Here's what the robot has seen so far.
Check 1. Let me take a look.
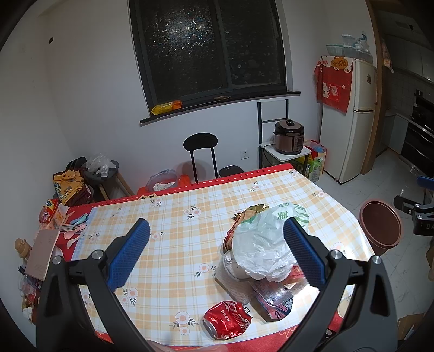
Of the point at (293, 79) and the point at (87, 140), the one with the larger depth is the point at (293, 79).
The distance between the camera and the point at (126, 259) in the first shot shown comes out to 0.074 m.
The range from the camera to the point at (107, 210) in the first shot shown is 0.675 m.
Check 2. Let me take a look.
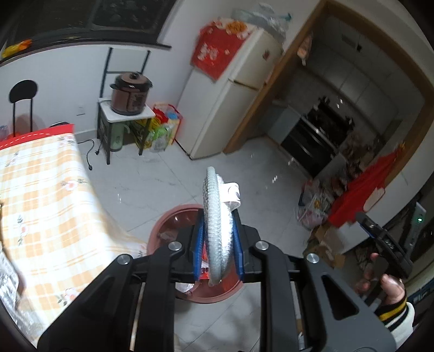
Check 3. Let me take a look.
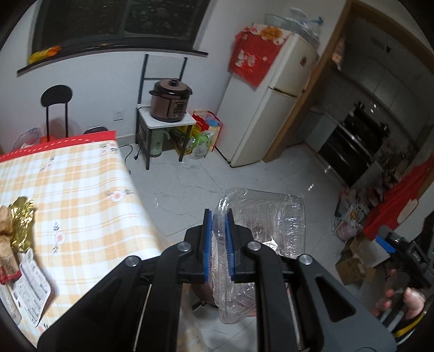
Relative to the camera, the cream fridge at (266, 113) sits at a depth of 1.283 m.
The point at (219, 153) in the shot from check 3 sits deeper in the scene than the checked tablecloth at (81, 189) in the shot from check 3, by 1.485 m.
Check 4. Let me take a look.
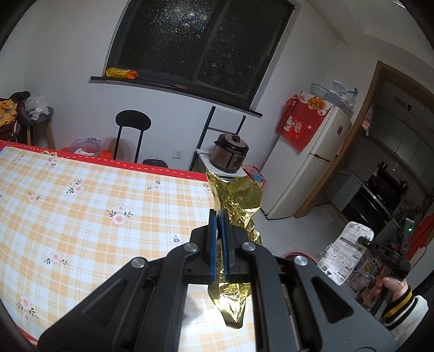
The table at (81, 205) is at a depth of 0.337 m.
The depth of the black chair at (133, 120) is 0.918 m.
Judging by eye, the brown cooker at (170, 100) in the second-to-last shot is 0.974 m from the camera.
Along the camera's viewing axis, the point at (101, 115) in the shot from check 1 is 1.075 m out.
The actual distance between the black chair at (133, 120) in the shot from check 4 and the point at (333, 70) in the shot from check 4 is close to 2.256 m.
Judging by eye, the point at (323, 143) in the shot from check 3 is 2.523 m from the camera.
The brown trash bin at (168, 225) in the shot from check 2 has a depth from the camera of 0.397 m.
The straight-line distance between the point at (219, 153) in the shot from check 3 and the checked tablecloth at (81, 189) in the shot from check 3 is 1.542 m.
